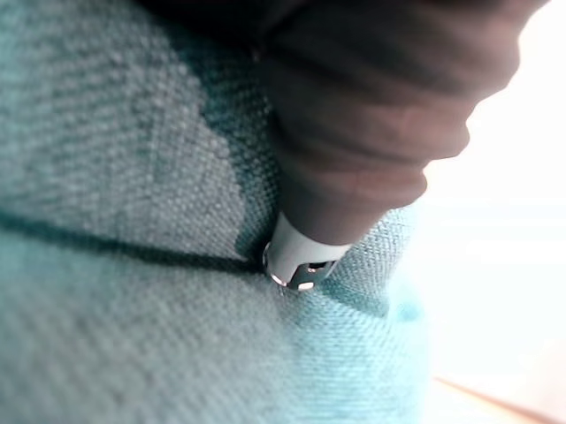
The camera is separated from the spot at pixel [274, 319] by 92mm.
The range from the camera to the blue woven cloth at [133, 336] is 63mm.
The spot at pixel [416, 26] is at a depth of 46mm.
The spot at pixel [409, 238] lies at roughly 93mm from the camera.
Along the camera's viewing axis, the spot at pixel [225, 354] is 75mm out.
Going straight from the blue woven cloth at [133, 336] to the spot at pixel [416, 26] covers 86mm.
